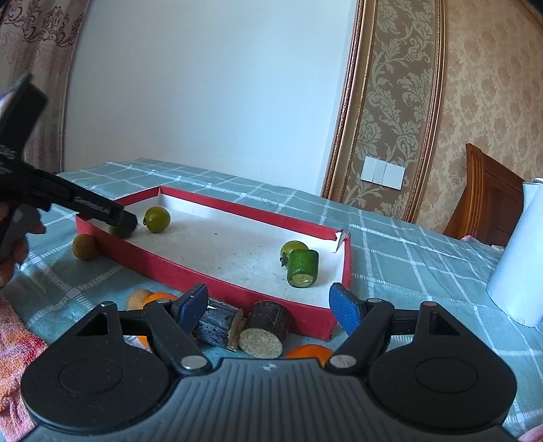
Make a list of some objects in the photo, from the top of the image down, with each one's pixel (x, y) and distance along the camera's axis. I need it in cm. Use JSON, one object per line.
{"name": "white light switch", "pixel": [369, 165], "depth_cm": 83.8}
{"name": "white light switch", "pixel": [379, 172], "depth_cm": 84.6}
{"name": "white light switch", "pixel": [393, 174], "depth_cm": 84.6}
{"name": "green tomato", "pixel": [156, 219], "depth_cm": 30.2}
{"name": "brown kiwi", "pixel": [85, 247], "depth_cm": 21.8}
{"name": "red and white box", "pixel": [233, 249], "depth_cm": 31.6}
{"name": "green tomato", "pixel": [285, 251], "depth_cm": 28.9}
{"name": "dark cylindrical vegetable piece", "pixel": [302, 272], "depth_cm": 24.8}
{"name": "brown kiwi", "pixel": [135, 301], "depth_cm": 17.2}
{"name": "dark cylindrical vegetable piece", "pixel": [221, 325], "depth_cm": 16.1}
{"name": "dark cylindrical vegetable piece", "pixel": [264, 334], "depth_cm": 16.2}
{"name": "orange fruit", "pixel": [322, 353], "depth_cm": 14.6}

